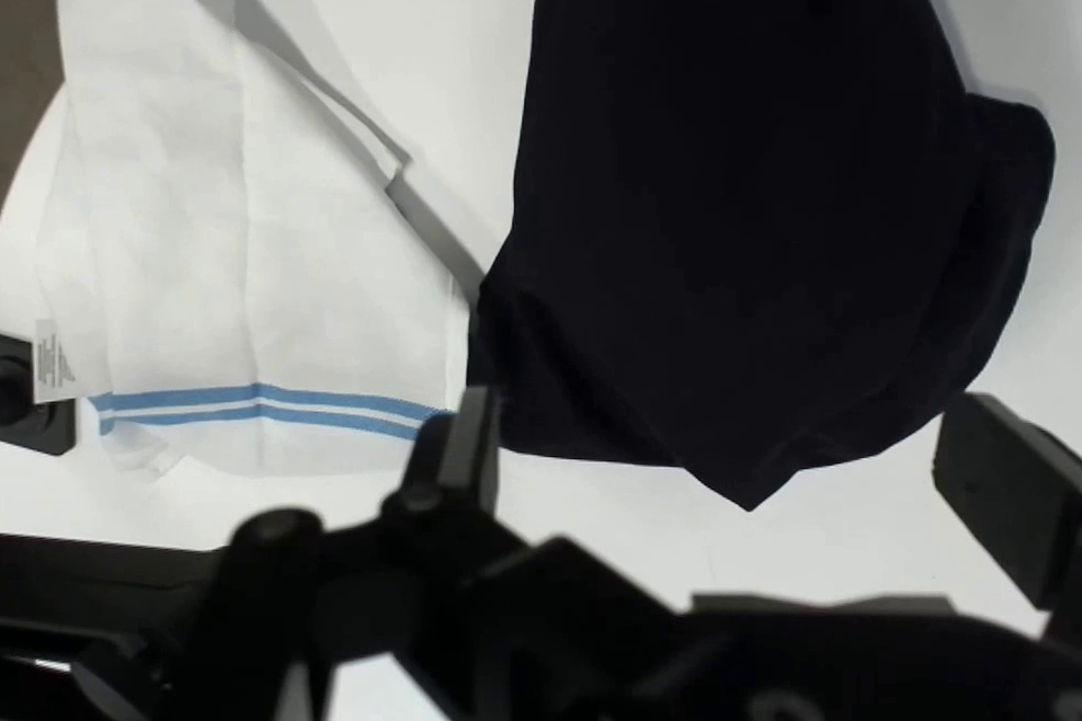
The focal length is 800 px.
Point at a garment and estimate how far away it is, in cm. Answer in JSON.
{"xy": [754, 278], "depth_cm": 35.3}
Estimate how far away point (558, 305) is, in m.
0.392
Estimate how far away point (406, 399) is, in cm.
46.9
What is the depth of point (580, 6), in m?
0.329
